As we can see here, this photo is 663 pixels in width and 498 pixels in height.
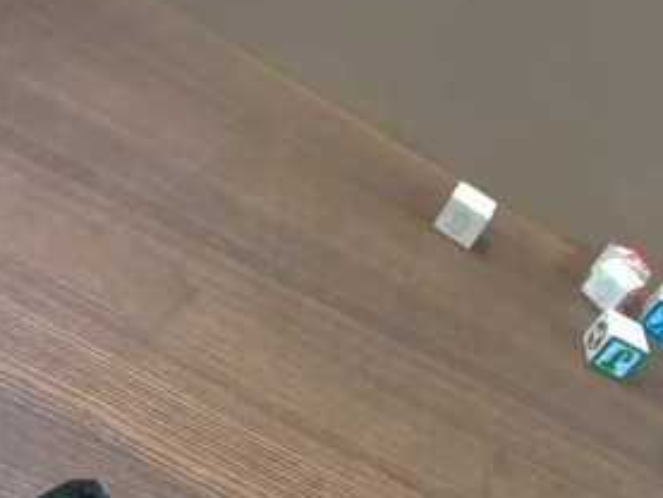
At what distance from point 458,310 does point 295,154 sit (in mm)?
155

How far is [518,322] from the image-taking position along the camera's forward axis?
0.487m

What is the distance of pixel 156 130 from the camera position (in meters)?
0.479

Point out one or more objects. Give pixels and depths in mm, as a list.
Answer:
- lone cube [465, 211]: 526 mm

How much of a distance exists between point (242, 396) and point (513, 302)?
0.737 ft

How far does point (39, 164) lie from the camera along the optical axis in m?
0.409

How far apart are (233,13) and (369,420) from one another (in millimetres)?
380

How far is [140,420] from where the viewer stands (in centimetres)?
31.4

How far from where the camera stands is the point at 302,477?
32.2cm

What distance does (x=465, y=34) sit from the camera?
580mm

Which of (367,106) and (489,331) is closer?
(489,331)

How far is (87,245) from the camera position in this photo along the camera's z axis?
37.9cm

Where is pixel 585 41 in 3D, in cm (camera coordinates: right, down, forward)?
(18.8, -15.5, 55.6)

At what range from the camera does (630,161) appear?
585 mm

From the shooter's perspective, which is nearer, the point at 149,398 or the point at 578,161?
the point at 149,398

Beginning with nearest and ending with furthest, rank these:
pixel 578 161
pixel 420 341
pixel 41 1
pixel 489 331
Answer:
pixel 420 341
pixel 489 331
pixel 41 1
pixel 578 161

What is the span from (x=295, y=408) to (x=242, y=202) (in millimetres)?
149

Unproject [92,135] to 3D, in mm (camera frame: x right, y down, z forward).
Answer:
(-124, -61, 450)
